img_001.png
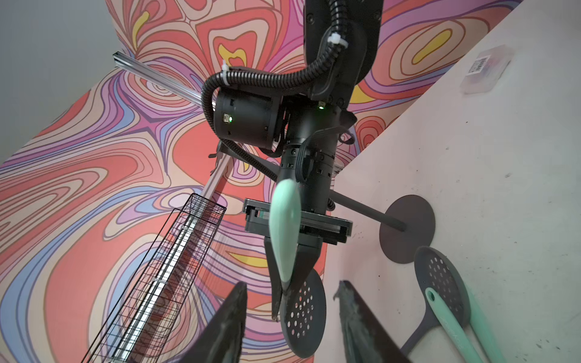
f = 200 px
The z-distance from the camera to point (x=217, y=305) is 0.57 m.
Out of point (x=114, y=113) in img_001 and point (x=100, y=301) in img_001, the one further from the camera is point (x=114, y=113) in img_001.
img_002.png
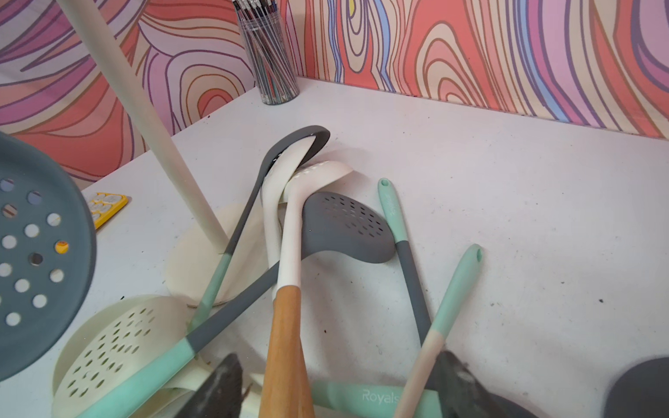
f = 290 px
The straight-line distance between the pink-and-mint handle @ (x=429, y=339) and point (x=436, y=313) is 0.04 m.
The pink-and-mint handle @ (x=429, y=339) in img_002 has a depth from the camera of 0.22 m.
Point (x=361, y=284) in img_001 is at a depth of 0.49 m.
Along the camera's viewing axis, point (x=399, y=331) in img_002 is 0.25 m out.
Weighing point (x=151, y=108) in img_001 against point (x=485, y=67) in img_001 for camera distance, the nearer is point (x=485, y=67) in img_001.
